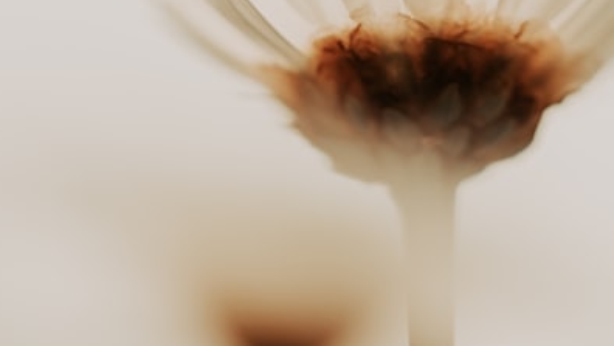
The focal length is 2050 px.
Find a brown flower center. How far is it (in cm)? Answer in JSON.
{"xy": [428, 89], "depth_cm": 12.5}
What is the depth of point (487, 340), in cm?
18.9
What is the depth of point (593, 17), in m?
0.128
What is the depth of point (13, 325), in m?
0.189
